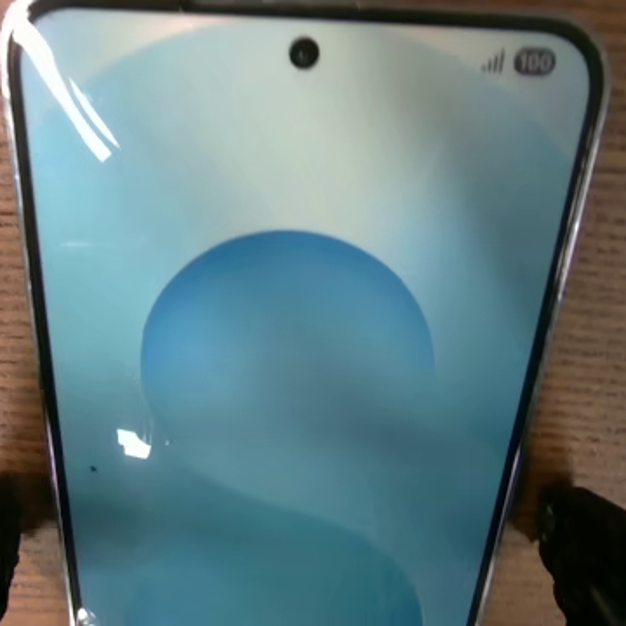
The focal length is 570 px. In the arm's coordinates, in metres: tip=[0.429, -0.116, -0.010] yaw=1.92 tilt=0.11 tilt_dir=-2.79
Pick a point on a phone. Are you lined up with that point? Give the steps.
Phone: at (303, 167)
Going straight down, the gripper lands at: (286, 512)
Offset right in the picture ≈ 0.001 m
Offset up in the picture ≈ 0.056 m
Picture right, in the arm's axes = (cos(yaw), sin(yaw)) = (cos(1.92), sin(1.92)) = (-0.342, 0.940)
Picture up, in the arm's axes = (-sin(yaw), cos(yaw)) = (-0.940, -0.342)
Move = offset right × picture right + offset up × picture up = 0.001 × (-0.342, 0.940) + 0.056 × (-0.940, -0.342) = (-0.053, -0.018) m
Goal = tip + move = (0.429, -0.116) + (-0.053, -0.018) = (0.376, -0.134) m
Distance to move = √((-0.053)² + (-0.018)²) = 0.056 m
Lined up (within 0.02 m)? 0.056 ≥ 0.02, so no
